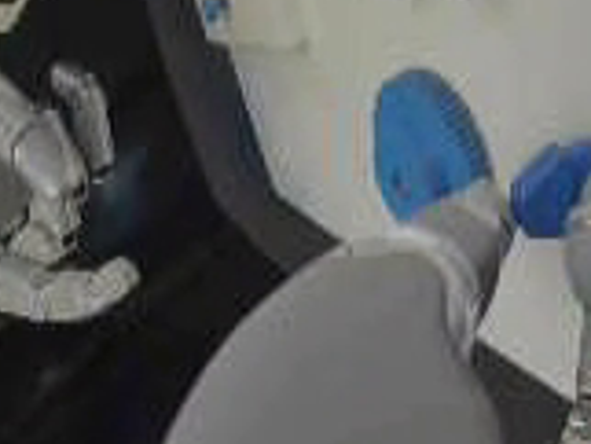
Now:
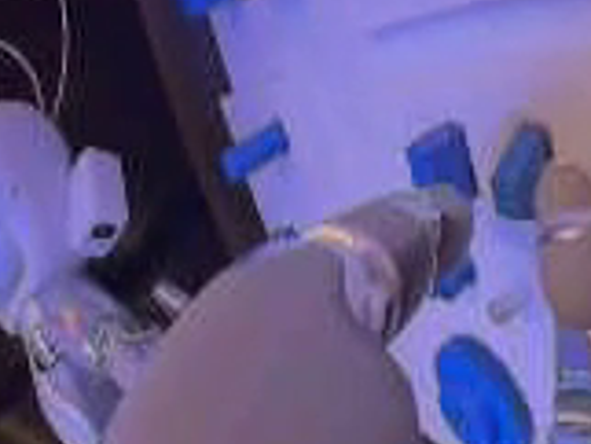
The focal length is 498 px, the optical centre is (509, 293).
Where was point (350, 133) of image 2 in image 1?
out of view
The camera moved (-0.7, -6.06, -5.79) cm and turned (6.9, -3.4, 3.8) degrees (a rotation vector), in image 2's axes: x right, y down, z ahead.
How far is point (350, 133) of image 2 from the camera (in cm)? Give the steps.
Same point in image 1: out of view, so can't triangulate
Depth by eye ≈ 22.3 cm
